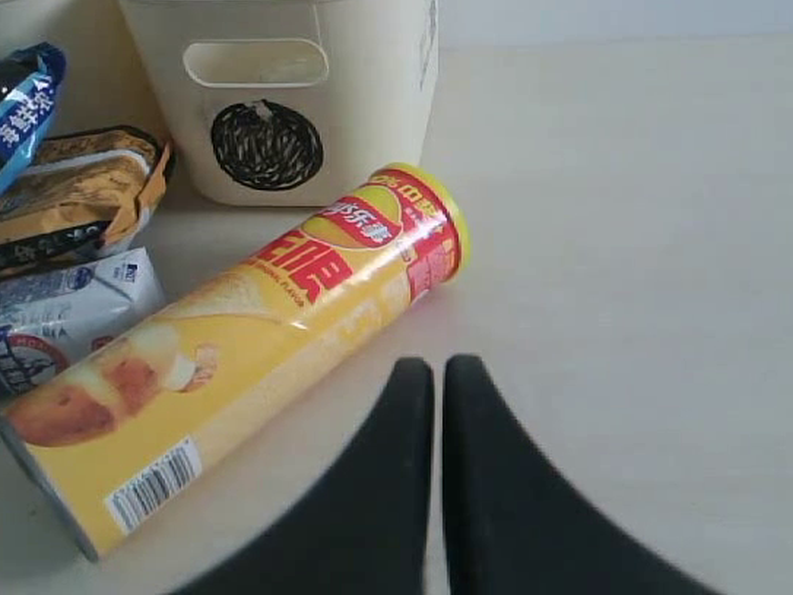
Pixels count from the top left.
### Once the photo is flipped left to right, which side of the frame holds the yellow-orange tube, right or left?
right

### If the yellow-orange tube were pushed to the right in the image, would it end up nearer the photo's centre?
yes

